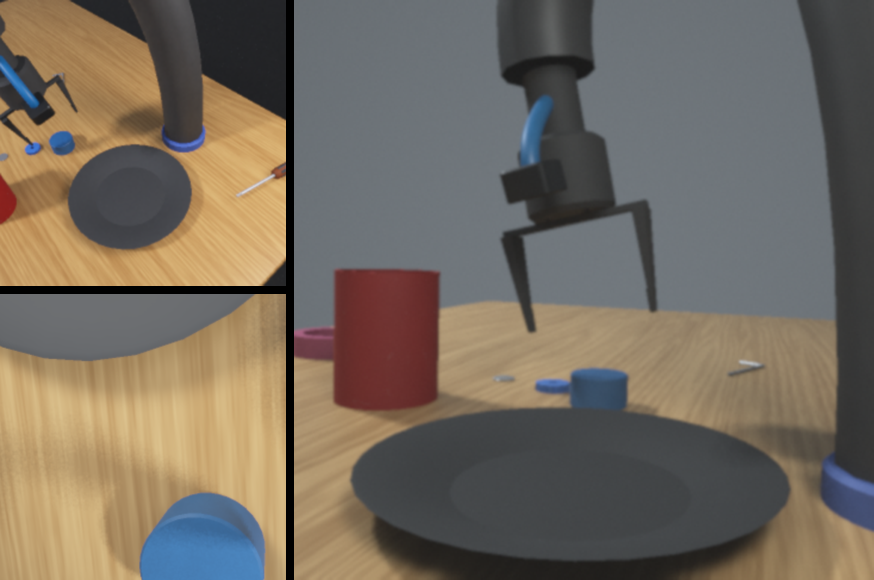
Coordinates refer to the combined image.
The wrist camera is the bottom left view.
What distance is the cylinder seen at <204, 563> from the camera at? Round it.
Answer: 15 centimeters
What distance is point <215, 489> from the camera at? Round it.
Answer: 17 centimeters
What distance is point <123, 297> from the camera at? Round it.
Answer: 15 centimeters
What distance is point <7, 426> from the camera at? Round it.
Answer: 19 centimeters
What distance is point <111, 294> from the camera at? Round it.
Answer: 15 centimeters
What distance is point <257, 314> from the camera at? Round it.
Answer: 15 centimeters
